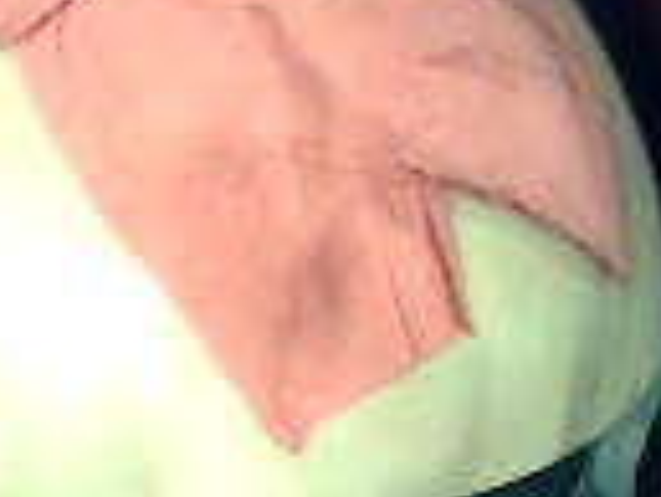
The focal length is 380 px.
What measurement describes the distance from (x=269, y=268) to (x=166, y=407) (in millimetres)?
104

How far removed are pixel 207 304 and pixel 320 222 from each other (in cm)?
7.9

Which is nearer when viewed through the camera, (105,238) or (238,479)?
(105,238)

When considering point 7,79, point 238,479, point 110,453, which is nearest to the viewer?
point 7,79

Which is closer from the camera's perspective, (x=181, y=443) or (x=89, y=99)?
(x=89, y=99)

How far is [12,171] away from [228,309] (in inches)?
5.97

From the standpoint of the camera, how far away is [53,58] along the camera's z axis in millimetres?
187

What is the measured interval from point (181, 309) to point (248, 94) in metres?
0.126

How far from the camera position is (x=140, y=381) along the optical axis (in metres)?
0.214

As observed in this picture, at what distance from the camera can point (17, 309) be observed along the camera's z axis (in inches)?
7.20

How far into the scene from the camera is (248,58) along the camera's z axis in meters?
0.226

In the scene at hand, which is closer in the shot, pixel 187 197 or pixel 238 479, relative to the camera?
pixel 187 197

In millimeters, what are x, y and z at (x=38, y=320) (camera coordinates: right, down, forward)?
(-165, 38, 188)

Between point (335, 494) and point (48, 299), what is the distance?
0.779ft

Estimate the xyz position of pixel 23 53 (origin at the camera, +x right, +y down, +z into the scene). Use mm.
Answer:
(-146, -129, 179)

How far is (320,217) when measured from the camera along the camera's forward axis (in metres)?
0.243

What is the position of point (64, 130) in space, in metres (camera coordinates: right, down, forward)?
(-0.131, -0.075, 0.188)

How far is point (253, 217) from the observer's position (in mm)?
230

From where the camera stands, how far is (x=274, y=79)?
0.232m

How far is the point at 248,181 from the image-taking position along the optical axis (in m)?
0.228

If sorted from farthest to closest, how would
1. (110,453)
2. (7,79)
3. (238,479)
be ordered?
(238,479) → (110,453) → (7,79)

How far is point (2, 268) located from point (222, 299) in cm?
13.7

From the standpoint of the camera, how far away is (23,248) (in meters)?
0.183
